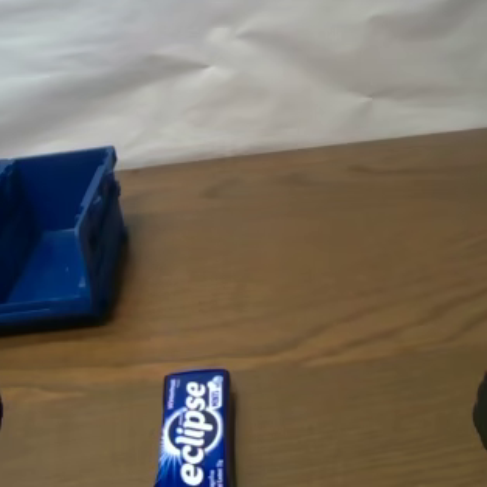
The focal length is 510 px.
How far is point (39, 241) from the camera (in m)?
0.483
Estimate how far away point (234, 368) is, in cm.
33.0
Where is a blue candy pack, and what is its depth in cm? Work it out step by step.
Pixel: (197, 411)
Opposite edges: (162, 428), (231, 428)
Apparent size = 231 - 162 = 69 px
True size ≈ 3.7 cm
Depth = focal length · true size / apparent size = 510 · 3.7 / 69 = 27.3 cm
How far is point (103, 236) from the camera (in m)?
0.393
